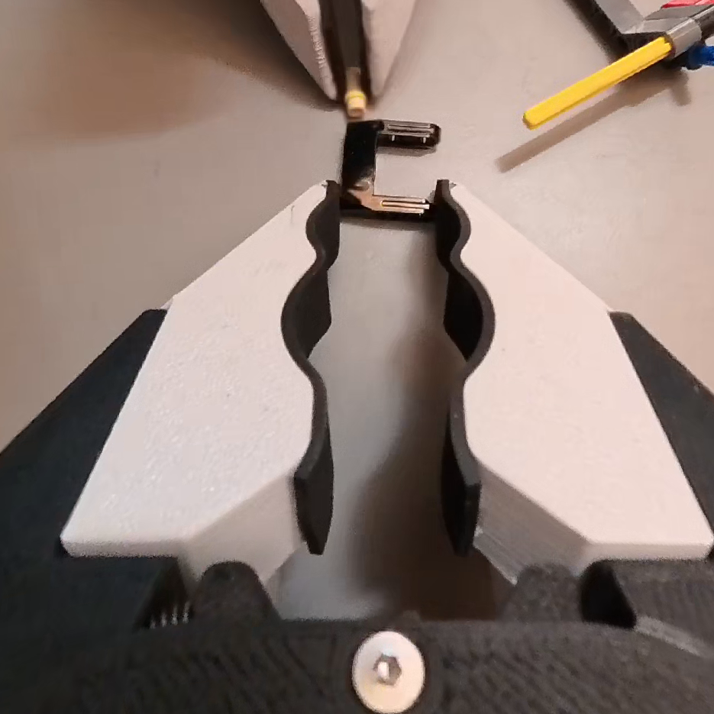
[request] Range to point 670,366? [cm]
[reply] 8.4 centimetres
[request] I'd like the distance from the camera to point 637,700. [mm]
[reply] 53 millimetres
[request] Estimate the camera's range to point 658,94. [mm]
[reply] 149 millimetres
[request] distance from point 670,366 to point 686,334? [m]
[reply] 0.070 metres
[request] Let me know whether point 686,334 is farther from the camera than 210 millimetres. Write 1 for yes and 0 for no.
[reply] 0
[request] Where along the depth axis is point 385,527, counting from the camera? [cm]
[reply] 14.5 centimetres
